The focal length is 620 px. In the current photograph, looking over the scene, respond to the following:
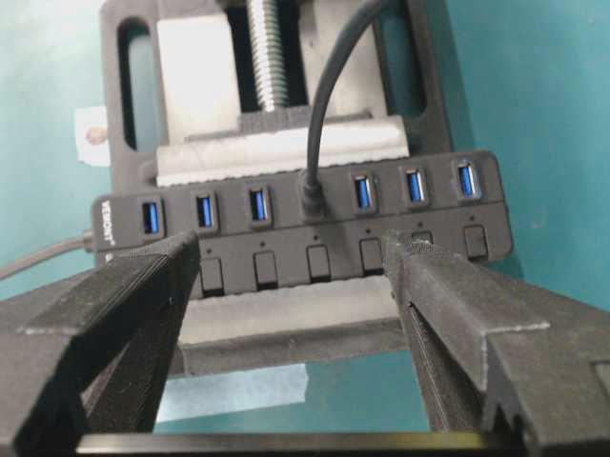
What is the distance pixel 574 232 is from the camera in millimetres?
299

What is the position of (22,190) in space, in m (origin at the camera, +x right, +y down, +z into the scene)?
(-0.135, -0.022, 0.300)

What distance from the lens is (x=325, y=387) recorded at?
0.932ft

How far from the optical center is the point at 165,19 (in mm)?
288

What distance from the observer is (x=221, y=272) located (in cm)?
23.8

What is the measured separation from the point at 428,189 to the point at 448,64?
10.1 centimetres

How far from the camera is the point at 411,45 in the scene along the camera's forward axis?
31.4cm

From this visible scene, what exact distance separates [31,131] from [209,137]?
10.9 centimetres

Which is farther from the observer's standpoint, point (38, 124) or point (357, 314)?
point (38, 124)

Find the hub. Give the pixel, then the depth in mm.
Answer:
(306,229), 241 mm

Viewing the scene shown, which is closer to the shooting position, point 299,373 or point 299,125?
point 299,125

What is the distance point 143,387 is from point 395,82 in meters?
0.233

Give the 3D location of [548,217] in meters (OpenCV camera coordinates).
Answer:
(0.120, -0.009, 0.300)

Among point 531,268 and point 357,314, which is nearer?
point 357,314

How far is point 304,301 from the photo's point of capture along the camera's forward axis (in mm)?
236

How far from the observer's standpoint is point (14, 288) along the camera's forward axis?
292mm

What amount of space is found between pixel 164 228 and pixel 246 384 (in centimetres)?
8.8

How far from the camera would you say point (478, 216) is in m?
0.244
